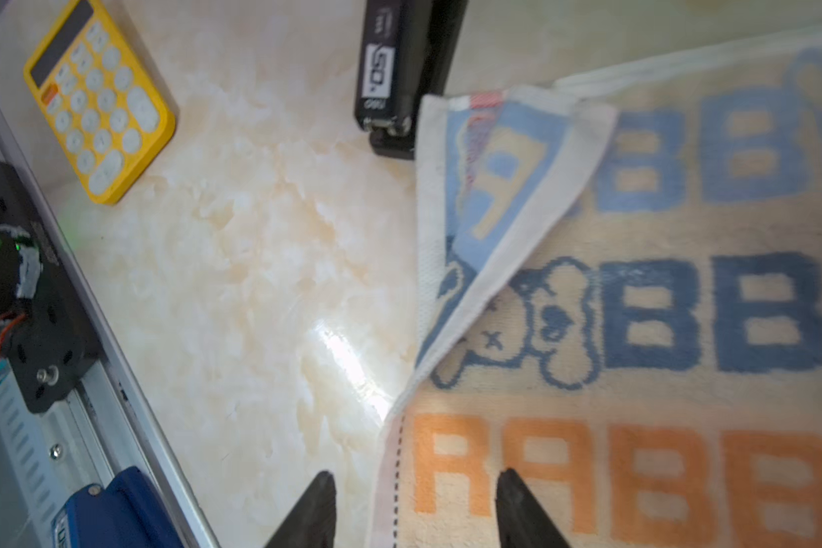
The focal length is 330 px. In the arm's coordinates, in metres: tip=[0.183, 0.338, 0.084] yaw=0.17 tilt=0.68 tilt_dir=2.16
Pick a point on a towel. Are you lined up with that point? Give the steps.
Towel: pixel (655, 282)
Spot straight below the gripper: (452, 434)
Gap right in the picture ≈ 0.088 m
Gap up in the picture ≈ 0.063 m
Picture right, in the arm's axes = (cos(yaw), sin(yaw)) = (cos(0.17), sin(0.17)) = (0.986, 0.169)
Picture up, in the arm's axes = (-sin(yaw), cos(yaw)) = (-0.169, 0.986)
Move = gap right × picture right + gap up × picture up = 0.088 × (0.986, 0.169) + 0.063 × (-0.169, 0.986) = (0.076, 0.077) m
New position = tip + move = (0.183, 0.338) + (0.076, 0.077) = (0.259, 0.415) m
Distance to move = √(0.076² + 0.077²) = 0.108 m
Lined up (within 0.02 m)? 0.108 ≥ 0.02, so no
